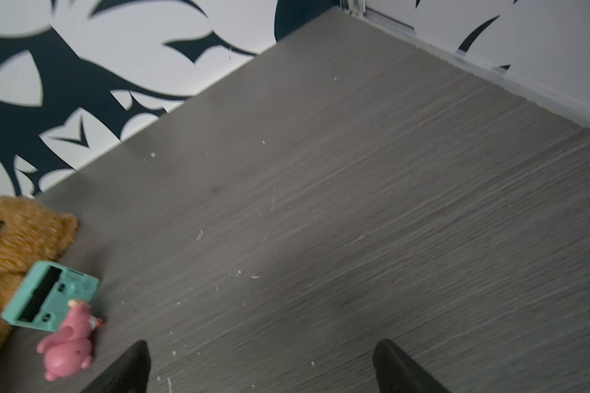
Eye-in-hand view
Sliding the brown plush bear straight sideways out of the frame, which way is the shorter trip, left or right?
=> left
Going to the brown plush bear and then back again, does the gripper move rightward first, in the camera's view?
=> no
